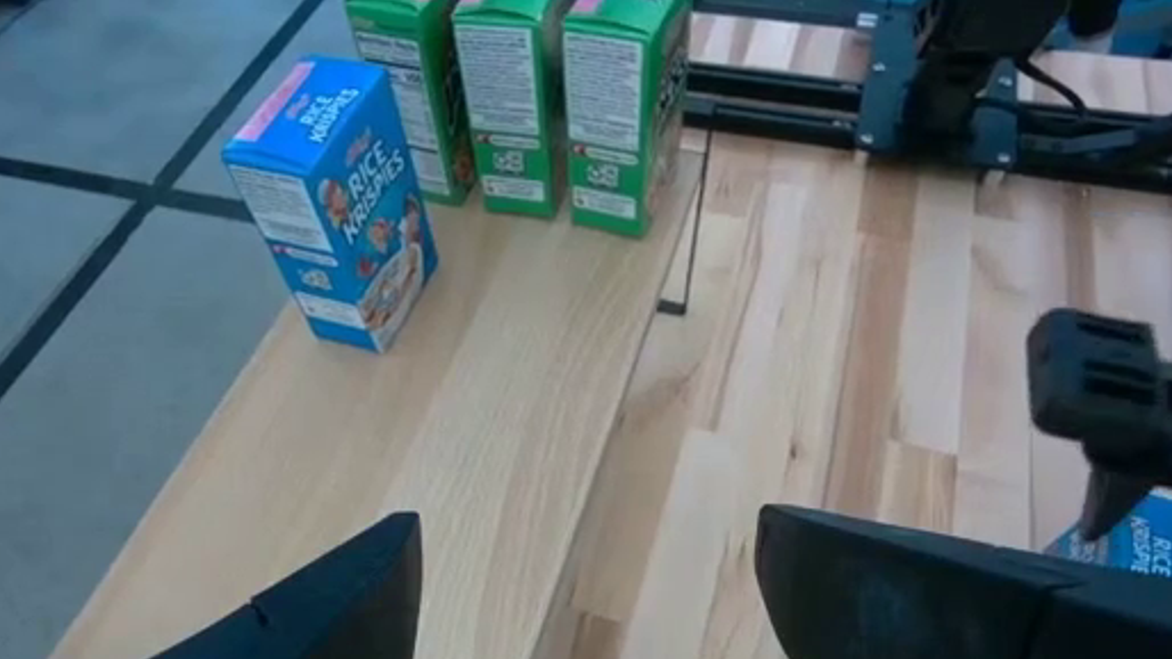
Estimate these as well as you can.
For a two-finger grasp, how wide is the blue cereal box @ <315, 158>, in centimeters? 7.6cm
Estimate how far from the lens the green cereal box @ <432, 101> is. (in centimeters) 38.5cm
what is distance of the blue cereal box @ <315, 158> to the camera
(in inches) 11.6in
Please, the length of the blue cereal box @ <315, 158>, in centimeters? 12.4cm
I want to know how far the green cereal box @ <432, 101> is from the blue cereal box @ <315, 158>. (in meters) 0.116m
